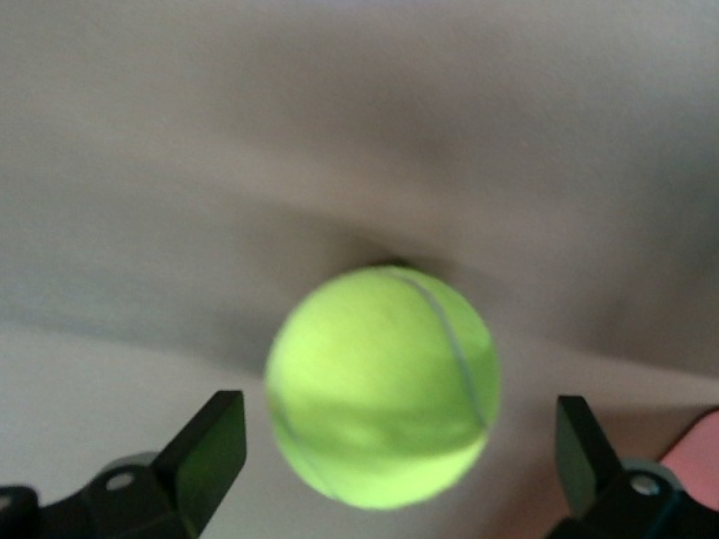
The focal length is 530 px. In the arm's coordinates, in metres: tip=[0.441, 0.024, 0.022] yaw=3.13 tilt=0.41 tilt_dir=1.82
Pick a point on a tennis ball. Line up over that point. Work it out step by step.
Tennis ball: pixel (383, 373)
Spot straight below the gripper: (404, 405)
Error right in the image ≈ -0.005 m
Error up in the image ≈ 0.035 m
Image right, in the arm's axes = (cos(yaw), sin(yaw)) = (cos(3.13), sin(3.13)) = (-1.000, 0.012)
Image up, in the arm's axes = (-sin(yaw), cos(yaw)) = (-0.012, -1.000)
Move = error right × image right + error up × image up = -0.005 × (-1.000, 0.012) + 0.035 × (-0.012, -1.000) = (0.005, -0.035) m
Goal = tip + move = (0.441, 0.024) + (0.005, -0.035) = (0.446, -0.011) m
Length of the move = √(0.005² + (-0.035)²) = 0.035 m
Lined up before moving (within 0.02 m)? 0.035 ≥ 0.02, so no
